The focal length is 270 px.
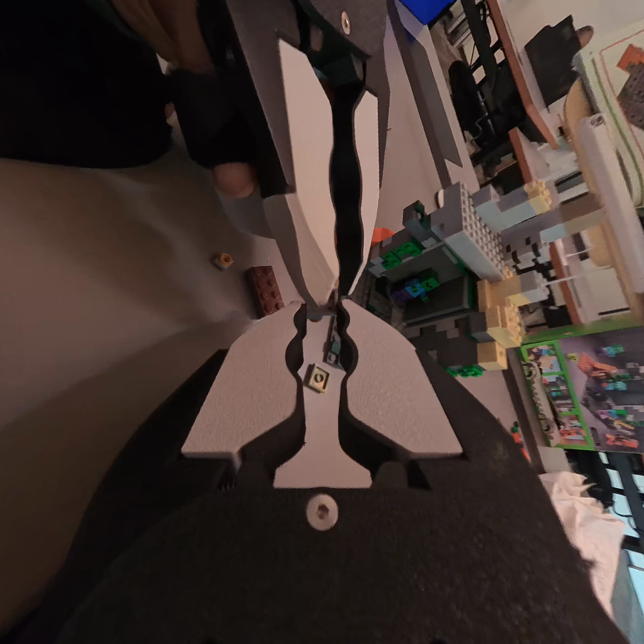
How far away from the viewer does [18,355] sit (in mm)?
106

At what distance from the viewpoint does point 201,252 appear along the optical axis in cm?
16.1

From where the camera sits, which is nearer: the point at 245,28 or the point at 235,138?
the point at 245,28

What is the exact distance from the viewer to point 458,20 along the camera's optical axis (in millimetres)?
3789

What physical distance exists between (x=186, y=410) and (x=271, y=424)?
0.079 ft

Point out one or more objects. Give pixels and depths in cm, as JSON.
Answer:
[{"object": "grey plate", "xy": [315, 313], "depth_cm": 13.7}]

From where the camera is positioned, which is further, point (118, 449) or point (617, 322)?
point (617, 322)

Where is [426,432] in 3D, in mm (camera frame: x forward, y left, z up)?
(67, -26, -28)

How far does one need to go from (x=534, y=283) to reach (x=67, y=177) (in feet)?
0.909

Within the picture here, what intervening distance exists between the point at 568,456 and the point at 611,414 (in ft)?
5.729

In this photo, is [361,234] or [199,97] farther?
[361,234]

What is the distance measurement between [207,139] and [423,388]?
0.391 feet

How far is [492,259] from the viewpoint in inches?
7.61

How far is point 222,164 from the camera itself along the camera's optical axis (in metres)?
0.104

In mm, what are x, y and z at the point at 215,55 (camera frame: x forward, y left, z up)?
(76, 30, 75)

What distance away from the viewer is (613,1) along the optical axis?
2.857 metres

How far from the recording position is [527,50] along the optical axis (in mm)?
1967

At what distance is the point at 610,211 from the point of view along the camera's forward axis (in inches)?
12.36
